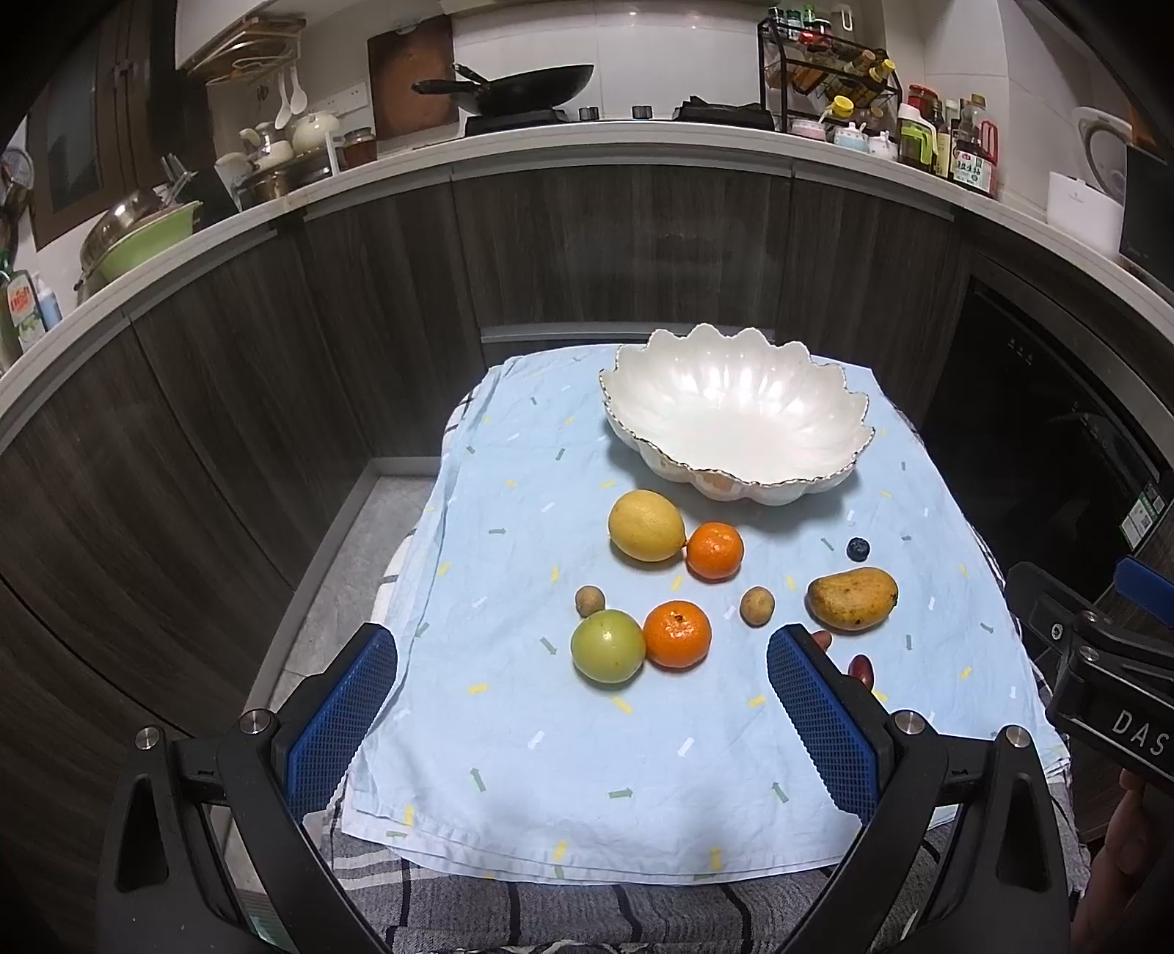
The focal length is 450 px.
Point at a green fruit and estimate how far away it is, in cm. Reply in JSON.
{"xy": [609, 641], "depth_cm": 26.9}
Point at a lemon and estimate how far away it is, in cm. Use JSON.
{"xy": [646, 525], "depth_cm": 33.4}
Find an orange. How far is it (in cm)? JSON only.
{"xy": [679, 630], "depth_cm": 27.9}
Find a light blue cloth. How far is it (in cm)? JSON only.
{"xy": [495, 763], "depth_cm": 25.1}
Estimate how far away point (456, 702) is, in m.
0.283
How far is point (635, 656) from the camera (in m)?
0.271
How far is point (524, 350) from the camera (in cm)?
86.4
